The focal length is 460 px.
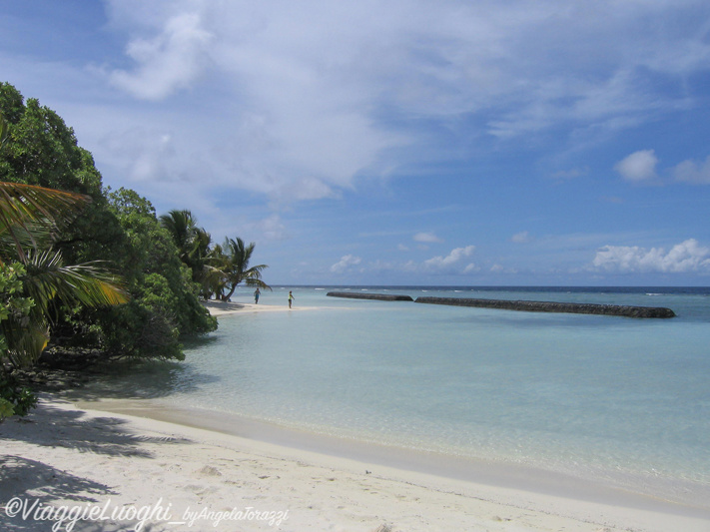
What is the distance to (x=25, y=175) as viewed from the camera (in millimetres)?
7645

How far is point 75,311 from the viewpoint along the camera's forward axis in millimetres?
8594

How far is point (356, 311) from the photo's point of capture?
105 feet

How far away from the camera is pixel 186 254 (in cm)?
2819

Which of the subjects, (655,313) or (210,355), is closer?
(210,355)

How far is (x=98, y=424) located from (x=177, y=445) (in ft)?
4.41

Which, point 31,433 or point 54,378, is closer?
point 31,433

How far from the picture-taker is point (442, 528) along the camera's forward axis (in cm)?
326

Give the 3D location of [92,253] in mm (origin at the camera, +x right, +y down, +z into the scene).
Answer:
(-4606, -228, 8078)

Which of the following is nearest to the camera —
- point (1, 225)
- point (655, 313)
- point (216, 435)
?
point (1, 225)

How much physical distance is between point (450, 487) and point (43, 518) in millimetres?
3281

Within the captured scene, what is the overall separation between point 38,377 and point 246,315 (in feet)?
59.6

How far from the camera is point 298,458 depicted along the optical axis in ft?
16.5

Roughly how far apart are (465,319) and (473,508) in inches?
956

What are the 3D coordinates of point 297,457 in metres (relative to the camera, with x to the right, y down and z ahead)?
(-0.64, 2.11, 5.06)

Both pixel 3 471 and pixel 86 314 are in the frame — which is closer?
pixel 3 471

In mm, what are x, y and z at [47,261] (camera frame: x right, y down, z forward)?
(-4017, -65, 6016)

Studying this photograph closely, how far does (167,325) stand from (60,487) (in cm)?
650

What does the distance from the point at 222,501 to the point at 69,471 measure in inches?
52.6

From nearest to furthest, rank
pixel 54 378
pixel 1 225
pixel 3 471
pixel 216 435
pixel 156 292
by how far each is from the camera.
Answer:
pixel 3 471 < pixel 1 225 < pixel 216 435 < pixel 54 378 < pixel 156 292

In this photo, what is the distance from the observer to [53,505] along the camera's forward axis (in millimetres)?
3006

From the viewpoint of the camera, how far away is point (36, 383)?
7.85 meters

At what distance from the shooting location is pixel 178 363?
11102mm
